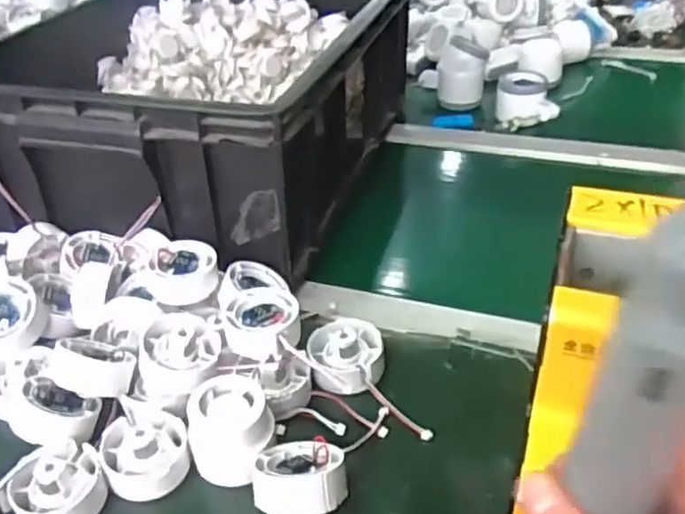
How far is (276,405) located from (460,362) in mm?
138

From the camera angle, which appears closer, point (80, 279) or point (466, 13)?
point (80, 279)

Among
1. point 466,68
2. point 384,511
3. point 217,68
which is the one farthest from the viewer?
point 466,68

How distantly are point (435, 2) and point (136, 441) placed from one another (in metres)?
0.88

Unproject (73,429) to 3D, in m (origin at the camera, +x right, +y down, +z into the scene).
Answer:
(-0.174, 0.112, 0.430)

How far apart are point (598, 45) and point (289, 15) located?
48.9 centimetres

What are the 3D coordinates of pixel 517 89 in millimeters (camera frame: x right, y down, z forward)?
(212, -204, 841)

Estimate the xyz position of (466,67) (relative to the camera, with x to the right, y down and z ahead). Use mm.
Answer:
(163, -251, 908)

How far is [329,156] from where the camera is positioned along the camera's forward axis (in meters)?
0.63

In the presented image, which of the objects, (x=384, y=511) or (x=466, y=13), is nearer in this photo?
(x=384, y=511)

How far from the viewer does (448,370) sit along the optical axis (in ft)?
1.61

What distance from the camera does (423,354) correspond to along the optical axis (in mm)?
505

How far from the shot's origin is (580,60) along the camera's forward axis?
99.5 centimetres

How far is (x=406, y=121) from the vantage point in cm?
91.7

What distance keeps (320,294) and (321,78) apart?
177 mm

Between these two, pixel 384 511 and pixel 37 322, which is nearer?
pixel 384 511

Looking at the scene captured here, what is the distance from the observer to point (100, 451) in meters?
0.42

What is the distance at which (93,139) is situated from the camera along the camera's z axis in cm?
52.7

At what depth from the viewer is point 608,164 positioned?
2.480 feet

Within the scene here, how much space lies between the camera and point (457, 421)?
0.45 metres

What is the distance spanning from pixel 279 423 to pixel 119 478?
10.8 centimetres

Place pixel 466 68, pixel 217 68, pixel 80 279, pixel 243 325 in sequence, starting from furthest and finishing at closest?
pixel 466 68, pixel 217 68, pixel 80 279, pixel 243 325

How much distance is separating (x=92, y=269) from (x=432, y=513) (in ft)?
1.03
